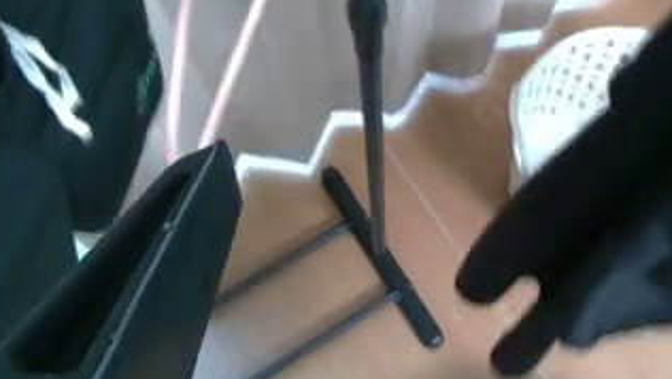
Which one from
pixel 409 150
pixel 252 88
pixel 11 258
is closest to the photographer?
pixel 11 258

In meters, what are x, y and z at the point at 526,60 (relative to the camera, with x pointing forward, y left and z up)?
(1.524, -0.426, 0.290)

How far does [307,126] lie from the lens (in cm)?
138.7

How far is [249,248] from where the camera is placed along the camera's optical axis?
1409 mm

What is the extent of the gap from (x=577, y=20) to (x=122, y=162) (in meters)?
1.16

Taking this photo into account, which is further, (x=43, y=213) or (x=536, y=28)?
(x=536, y=28)

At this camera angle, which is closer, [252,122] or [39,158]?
[39,158]

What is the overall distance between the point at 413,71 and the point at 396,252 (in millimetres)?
366

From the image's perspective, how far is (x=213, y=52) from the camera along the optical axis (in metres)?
1.04

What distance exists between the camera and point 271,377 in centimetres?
131.2

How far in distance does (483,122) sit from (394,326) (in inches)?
18.88

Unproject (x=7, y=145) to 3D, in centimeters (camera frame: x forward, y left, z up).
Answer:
(49.6, 21.4, 2.9)

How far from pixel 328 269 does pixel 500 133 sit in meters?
0.46

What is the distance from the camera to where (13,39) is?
457mm

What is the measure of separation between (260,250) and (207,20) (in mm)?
557

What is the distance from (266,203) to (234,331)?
0.26 meters

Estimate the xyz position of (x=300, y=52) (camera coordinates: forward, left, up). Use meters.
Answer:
(1.156, 0.054, 0.223)

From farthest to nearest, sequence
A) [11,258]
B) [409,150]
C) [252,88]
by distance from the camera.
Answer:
[409,150] > [252,88] > [11,258]

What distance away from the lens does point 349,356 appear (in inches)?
51.82

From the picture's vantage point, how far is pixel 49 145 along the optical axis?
0.56 meters

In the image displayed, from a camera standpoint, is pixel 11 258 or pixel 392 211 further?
pixel 392 211

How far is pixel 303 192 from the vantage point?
144.3 cm

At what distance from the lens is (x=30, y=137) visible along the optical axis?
0.53m
